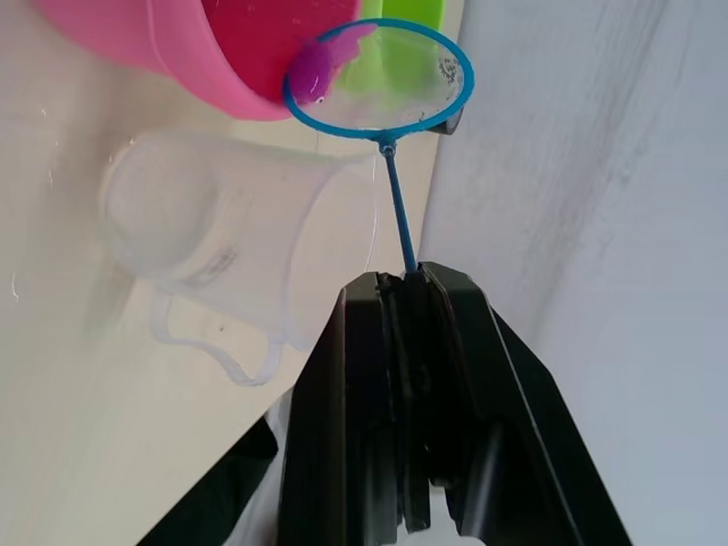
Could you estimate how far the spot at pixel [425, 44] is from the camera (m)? 0.176 m
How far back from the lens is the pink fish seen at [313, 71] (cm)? 16.2 cm
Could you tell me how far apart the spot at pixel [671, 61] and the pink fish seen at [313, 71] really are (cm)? 61.8 cm
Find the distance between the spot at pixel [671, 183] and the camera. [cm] 60.7 cm
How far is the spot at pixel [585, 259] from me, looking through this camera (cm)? 69.6 cm
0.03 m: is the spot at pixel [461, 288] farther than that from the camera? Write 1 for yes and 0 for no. 1
